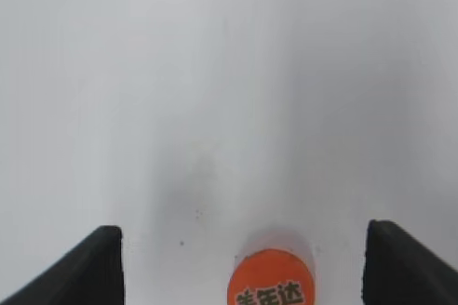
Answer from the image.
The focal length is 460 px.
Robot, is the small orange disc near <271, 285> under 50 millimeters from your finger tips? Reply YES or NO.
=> YES
